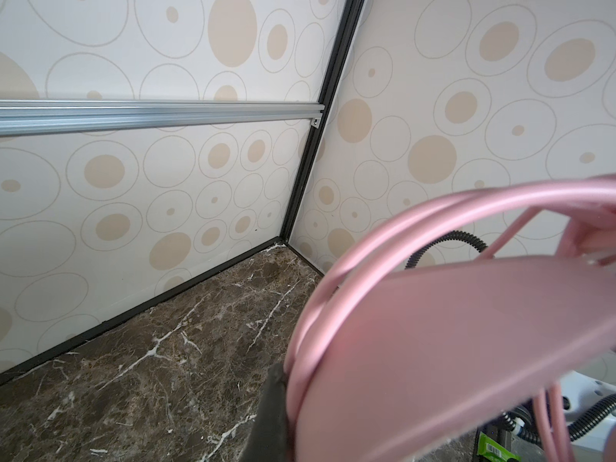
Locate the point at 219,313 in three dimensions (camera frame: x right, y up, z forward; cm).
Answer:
(-22.5, -19.5, 63.7)

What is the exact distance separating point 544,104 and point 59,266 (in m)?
0.91

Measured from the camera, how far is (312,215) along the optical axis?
898 mm

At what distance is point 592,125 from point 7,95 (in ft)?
2.80

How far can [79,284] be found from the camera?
0.48m

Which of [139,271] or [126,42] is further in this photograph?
[139,271]

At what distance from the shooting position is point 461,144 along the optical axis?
1.928 ft

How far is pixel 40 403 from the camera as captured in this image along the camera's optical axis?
1.337 feet

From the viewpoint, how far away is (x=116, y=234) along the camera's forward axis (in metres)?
0.48

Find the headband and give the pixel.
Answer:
(446, 340)

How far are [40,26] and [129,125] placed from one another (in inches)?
4.90

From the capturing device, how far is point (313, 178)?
854 mm

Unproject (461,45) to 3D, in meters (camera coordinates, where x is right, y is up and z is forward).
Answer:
(0.307, 0.349, 0.540)

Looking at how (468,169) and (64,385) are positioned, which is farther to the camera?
(468,169)

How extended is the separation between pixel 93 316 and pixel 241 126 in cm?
50.7

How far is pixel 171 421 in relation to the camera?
45.0 cm

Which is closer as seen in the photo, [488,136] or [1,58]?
[1,58]

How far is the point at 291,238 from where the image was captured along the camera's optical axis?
3.274ft
